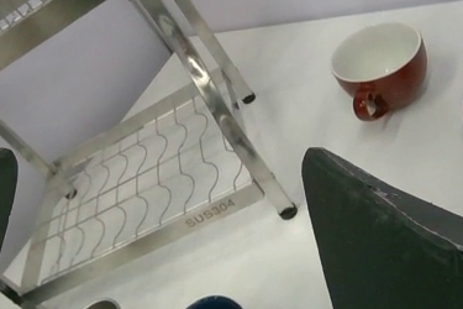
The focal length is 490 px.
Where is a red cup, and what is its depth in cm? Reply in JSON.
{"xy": [380, 62], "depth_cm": 63.2}
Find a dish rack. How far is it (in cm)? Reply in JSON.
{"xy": [177, 167], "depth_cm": 71.3}
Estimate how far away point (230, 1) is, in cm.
97.7
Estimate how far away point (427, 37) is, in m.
0.68
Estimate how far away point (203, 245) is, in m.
0.63
